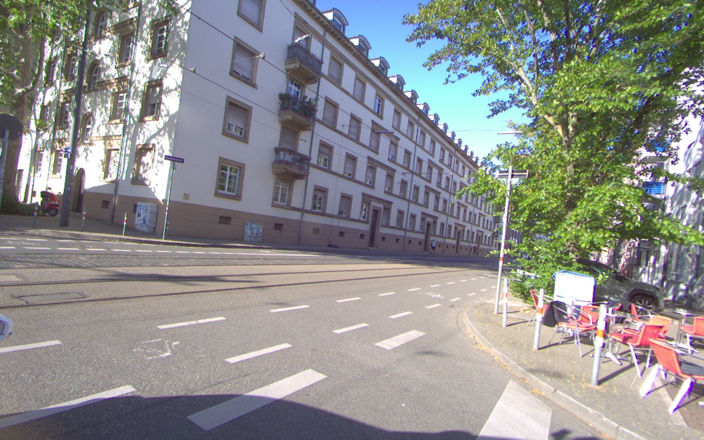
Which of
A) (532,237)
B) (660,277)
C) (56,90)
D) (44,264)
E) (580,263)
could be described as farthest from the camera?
(56,90)

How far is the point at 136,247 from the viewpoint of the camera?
508 inches

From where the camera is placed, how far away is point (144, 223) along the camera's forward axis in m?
17.2

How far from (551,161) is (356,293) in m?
5.59

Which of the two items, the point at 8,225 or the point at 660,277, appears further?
the point at 660,277

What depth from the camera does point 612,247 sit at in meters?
7.52

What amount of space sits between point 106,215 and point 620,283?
77.7 feet

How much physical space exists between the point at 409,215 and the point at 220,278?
111 ft

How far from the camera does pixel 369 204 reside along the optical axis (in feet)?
110

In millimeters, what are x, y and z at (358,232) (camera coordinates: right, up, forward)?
(460, -250, 32217)

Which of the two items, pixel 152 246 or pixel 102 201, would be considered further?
pixel 102 201

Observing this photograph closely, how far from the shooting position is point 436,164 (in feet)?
154

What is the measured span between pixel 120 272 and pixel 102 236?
25.3 feet

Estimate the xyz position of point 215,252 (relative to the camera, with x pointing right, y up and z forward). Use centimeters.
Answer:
(-564, -89, 1482)

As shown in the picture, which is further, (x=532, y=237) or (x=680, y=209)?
(x=680, y=209)

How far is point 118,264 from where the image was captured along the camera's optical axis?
29.5ft

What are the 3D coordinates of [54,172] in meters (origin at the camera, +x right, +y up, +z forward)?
(-20.33, 3.77, 24.55)

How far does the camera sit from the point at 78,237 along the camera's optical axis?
13.6m

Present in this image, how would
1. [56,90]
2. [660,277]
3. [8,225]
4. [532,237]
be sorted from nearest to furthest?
1. [532,237]
2. [8,225]
3. [660,277]
4. [56,90]

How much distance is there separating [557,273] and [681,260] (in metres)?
16.3

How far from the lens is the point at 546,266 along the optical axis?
9.70m

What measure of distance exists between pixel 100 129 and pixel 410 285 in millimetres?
20254

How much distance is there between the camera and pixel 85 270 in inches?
300
